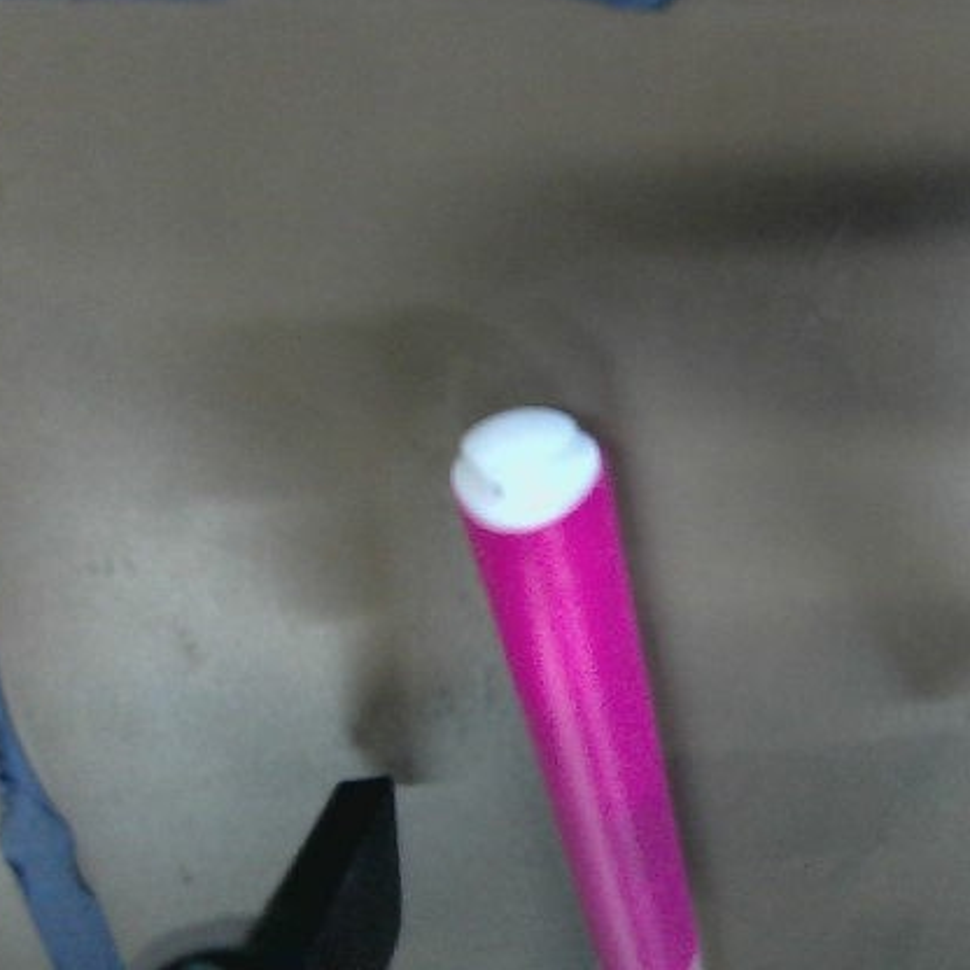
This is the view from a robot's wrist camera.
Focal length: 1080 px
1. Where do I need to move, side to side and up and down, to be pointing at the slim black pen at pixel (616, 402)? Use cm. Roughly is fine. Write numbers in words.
No slim black pen visible.
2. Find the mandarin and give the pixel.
No mandarin in this image.
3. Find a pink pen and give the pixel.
(570, 691)
